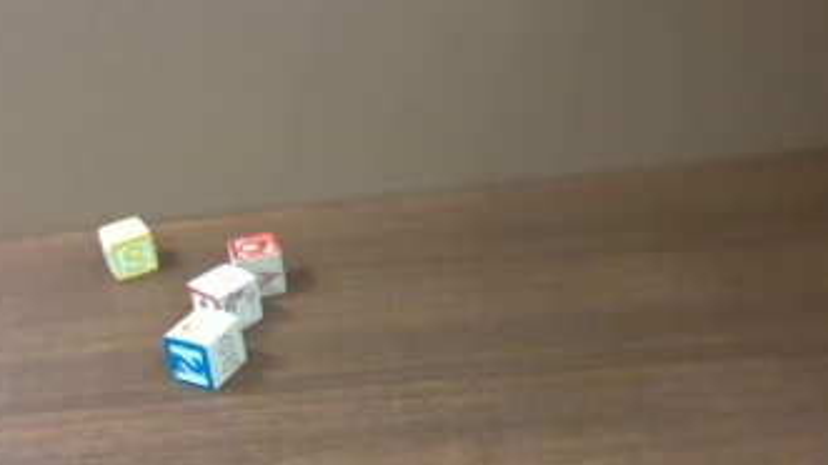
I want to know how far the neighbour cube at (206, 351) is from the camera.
16.9 inches.
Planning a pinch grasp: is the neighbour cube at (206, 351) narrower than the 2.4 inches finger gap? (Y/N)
Y.
